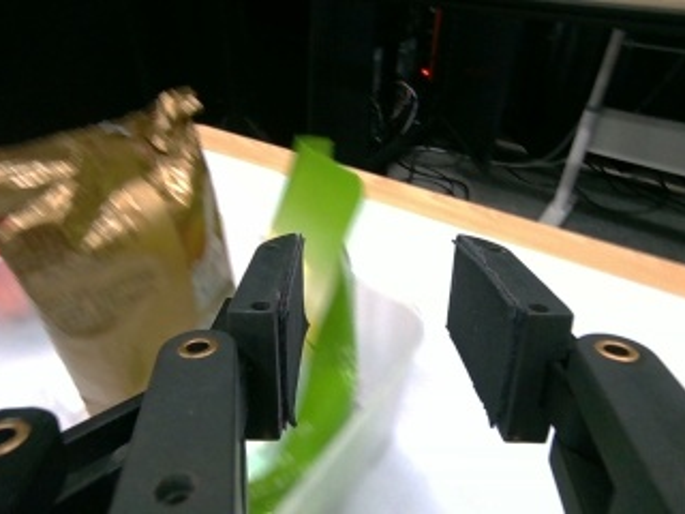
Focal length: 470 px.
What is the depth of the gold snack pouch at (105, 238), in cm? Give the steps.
Actual size ≈ 7.4 cm
Opposite edges: (24, 286), (209, 179)
Apparent size = √((209 - 24)² + (286 - 179)²) = 214 px
Distance from the camera = focal length × actual size / apparent size = 470 × 7.4 / 214 = 16.3 cm
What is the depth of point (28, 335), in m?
0.299
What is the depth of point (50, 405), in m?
0.292
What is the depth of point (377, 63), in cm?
169.9
